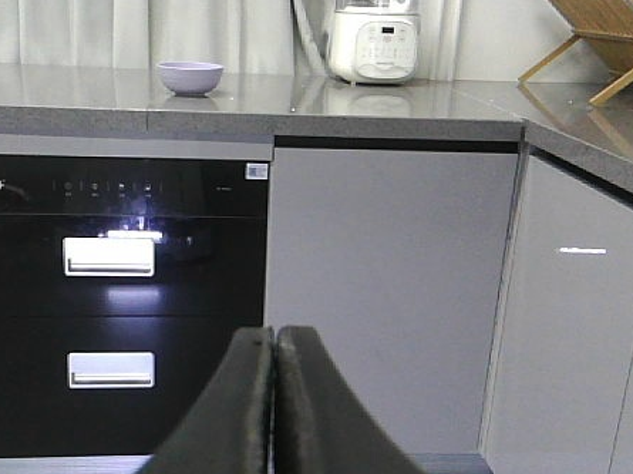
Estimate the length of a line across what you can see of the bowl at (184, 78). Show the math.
Real size ~ 11.6 cm
Edge pixels: (160, 78), (219, 78)
Apparent size = 219 - 160 = 59 px
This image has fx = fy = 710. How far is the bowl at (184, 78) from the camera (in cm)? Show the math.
Distance = focal length * real size / apparent size = 710 * 11.6 / 59 = 139.6 cm
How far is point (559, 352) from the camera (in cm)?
116.6
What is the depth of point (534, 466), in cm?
126.9
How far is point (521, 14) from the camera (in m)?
1.868
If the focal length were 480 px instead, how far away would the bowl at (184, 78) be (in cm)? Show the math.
Distance = focal length * real size / apparent size = 480 * 11.6 / 59 = 94.4 cm
